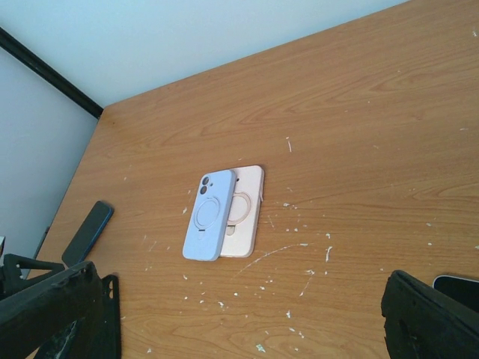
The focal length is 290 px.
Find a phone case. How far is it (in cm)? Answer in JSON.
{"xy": [238, 242], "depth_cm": 43.1}
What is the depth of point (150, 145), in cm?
68.2
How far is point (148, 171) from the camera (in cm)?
63.7
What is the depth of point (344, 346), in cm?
31.8
